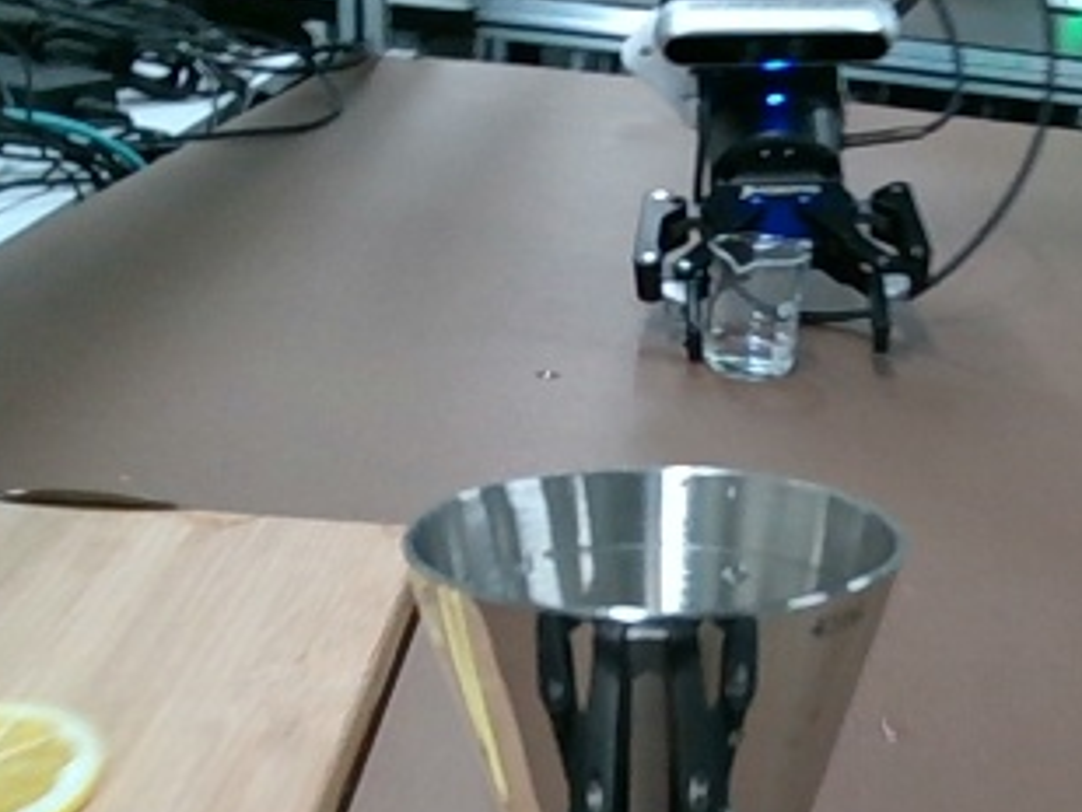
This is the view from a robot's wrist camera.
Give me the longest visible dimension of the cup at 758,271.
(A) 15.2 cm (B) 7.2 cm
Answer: (B)
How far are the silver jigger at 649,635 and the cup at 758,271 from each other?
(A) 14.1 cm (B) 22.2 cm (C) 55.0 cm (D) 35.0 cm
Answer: (C)
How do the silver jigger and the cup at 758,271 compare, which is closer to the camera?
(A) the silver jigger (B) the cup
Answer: (A)
